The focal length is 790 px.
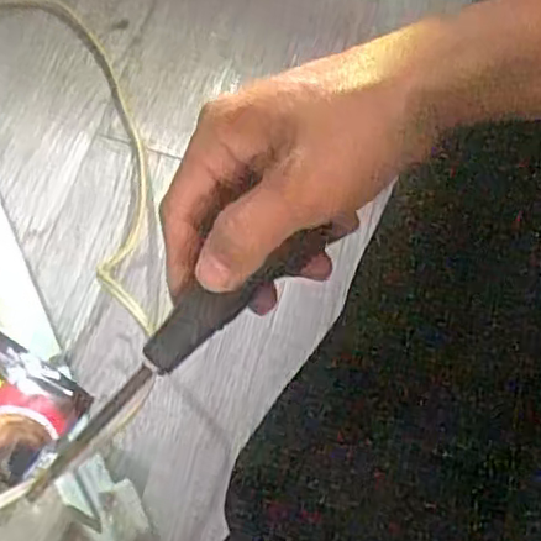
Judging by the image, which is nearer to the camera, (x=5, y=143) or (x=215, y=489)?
(x=215, y=489)

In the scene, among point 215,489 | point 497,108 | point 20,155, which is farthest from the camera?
point 20,155

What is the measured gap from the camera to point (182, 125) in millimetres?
526

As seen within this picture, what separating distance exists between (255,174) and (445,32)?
92 millimetres

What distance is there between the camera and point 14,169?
52.3 cm

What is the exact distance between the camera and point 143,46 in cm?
54.8

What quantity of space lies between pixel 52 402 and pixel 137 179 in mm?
160

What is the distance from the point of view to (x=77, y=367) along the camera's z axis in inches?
19.33

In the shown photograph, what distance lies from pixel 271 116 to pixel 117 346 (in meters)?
0.243

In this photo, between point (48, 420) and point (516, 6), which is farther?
point (48, 420)

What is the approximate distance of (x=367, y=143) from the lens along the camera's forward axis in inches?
11.49

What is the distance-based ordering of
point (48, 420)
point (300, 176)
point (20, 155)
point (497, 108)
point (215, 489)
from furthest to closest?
point (20, 155) > point (215, 489) > point (48, 420) > point (497, 108) > point (300, 176)

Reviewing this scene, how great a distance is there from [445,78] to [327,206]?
0.067 m

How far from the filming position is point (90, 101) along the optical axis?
530 millimetres

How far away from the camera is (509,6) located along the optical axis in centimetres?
29.5

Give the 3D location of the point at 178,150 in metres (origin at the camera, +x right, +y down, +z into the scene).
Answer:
(-0.061, -0.080, 0.525)

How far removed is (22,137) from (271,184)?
29.5 centimetres

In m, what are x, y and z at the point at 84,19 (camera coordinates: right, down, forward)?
(-0.131, -0.176, 0.549)

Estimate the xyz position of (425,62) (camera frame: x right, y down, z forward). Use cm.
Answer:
(5.8, -7.8, 28.8)

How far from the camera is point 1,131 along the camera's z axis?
1.737 ft

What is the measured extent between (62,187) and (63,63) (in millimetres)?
93

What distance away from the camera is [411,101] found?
11.53 inches
